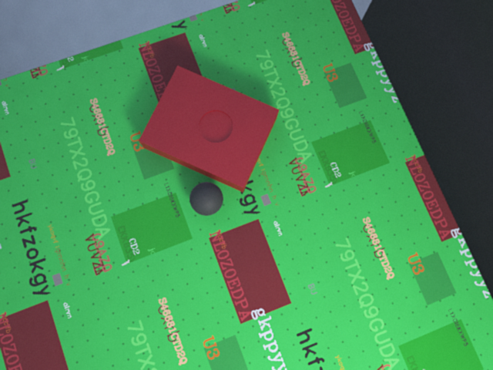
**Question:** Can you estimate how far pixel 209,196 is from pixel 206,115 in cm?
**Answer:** 13

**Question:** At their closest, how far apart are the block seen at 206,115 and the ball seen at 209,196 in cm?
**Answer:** 1

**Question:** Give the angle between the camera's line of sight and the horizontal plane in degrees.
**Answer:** 79

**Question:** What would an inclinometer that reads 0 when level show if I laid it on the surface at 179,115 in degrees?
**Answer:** 0

